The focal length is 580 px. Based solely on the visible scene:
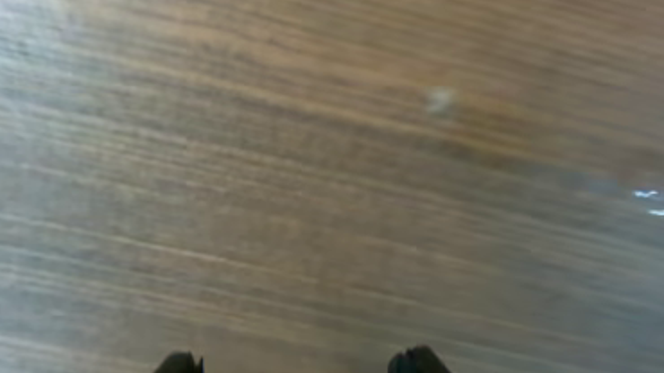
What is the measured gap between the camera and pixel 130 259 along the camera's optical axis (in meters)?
0.158

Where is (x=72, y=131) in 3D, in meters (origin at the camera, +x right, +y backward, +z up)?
(-0.069, -0.151, 0.015)

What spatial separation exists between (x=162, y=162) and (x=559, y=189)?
110mm

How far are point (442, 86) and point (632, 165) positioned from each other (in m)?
0.059

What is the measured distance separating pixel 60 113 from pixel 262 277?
0.229 feet

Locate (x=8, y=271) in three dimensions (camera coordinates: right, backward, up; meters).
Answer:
(-0.089, -0.155, -0.023)

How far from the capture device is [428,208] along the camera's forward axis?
0.535 feet

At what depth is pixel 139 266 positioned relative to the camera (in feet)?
0.519

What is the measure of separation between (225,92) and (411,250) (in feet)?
0.220

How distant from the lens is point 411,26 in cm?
15.5

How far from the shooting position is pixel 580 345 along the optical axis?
0.568ft

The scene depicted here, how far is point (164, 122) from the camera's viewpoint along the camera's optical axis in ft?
0.503

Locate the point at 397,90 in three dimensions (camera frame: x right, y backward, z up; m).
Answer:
(0.017, -0.158, 0.026)

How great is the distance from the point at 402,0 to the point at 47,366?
141mm

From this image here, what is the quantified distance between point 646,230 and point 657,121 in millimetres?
31

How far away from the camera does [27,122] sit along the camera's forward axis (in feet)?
0.493

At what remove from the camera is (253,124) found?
15.6cm

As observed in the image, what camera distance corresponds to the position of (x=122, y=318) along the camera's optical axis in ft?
0.525
